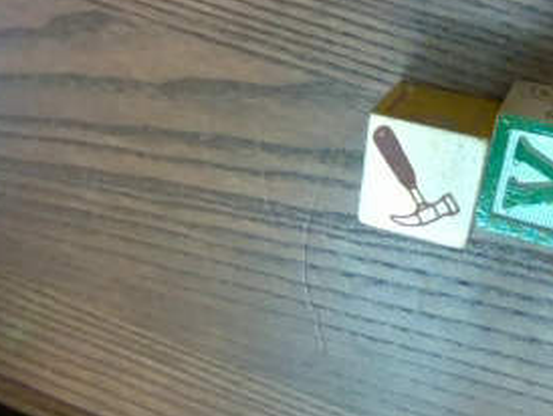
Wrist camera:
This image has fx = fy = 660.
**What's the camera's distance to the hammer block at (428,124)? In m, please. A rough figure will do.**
Its depth is about 0.15 metres.

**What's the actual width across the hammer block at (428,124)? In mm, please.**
My estimate is 28 millimetres.

